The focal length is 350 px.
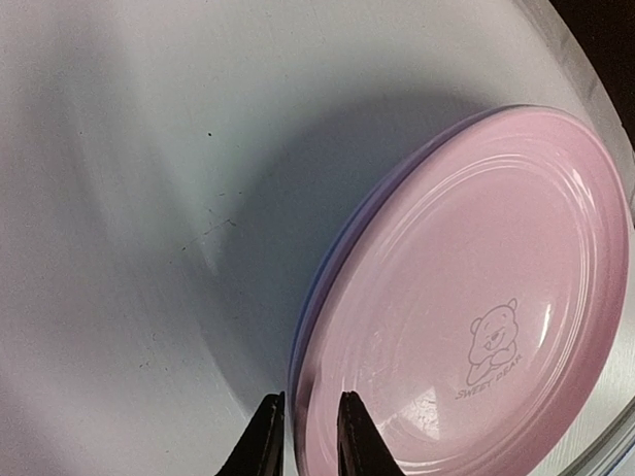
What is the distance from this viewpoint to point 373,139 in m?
0.14

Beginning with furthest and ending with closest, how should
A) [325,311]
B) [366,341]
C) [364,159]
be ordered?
[364,159], [366,341], [325,311]

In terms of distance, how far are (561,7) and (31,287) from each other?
0.29 metres

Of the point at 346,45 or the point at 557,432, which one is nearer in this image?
the point at 346,45

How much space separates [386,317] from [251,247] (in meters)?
0.06

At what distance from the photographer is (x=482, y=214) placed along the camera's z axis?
4.91 inches

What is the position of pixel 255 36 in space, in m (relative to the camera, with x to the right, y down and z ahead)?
(-0.024, -0.079, 0.121)

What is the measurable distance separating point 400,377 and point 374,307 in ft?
0.12

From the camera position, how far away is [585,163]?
0.12 metres

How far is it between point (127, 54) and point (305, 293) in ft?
0.40

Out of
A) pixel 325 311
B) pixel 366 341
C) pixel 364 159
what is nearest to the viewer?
pixel 325 311

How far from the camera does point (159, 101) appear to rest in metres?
0.12

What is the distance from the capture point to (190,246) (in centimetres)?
12.7

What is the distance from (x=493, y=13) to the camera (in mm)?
146

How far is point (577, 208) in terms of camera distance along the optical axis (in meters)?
0.14

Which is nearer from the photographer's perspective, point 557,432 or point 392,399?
point 392,399

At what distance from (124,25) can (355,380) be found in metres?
0.16

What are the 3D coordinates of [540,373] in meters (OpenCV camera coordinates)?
(0.127, 0.078, 0.162)

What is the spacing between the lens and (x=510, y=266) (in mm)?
137

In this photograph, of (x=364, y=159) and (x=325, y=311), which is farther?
(x=364, y=159)

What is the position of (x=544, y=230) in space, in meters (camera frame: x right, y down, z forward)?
(0.105, -0.003, 0.139)

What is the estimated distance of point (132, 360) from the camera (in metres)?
0.13

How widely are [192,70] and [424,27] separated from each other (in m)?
0.10
